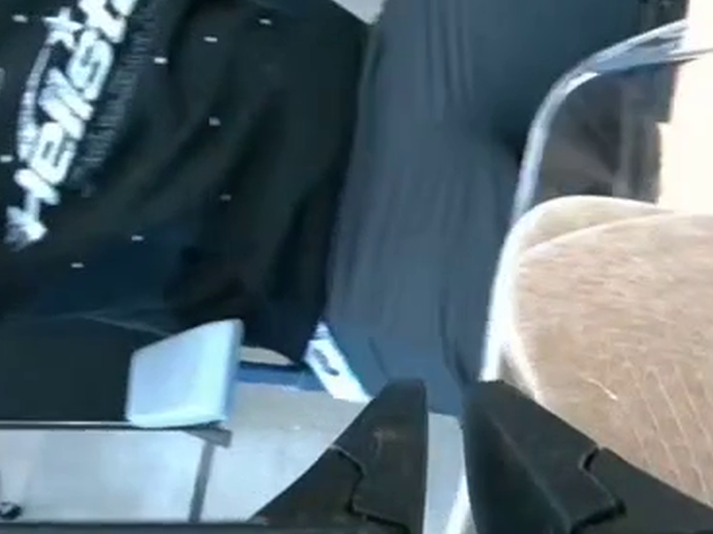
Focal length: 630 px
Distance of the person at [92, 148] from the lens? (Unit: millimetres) Roughly 682 mm.
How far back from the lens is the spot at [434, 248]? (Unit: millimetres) The depth is 623 mm.
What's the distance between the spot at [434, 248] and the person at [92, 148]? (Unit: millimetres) Somewhere around 379 mm.
